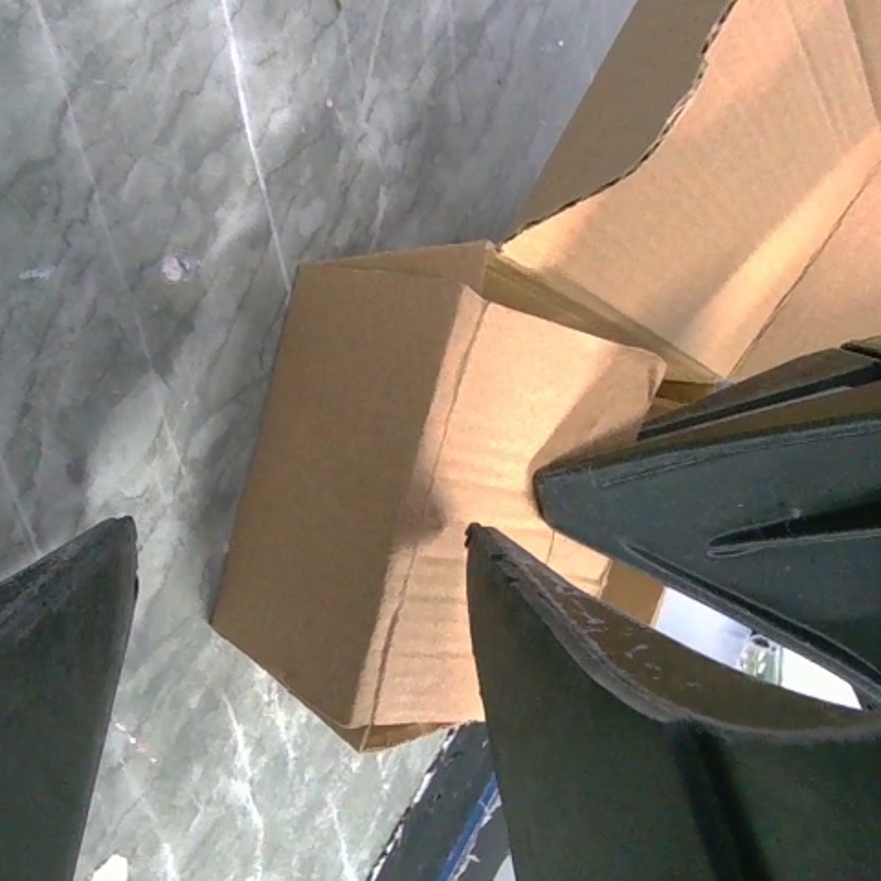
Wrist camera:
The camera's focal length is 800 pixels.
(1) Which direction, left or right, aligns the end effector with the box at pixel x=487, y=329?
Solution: Right.
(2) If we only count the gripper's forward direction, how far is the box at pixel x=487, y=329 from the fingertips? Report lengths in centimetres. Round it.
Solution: Approx. 3 cm.
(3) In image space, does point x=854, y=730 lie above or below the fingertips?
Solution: Below.
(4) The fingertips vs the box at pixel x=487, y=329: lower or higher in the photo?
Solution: Lower.
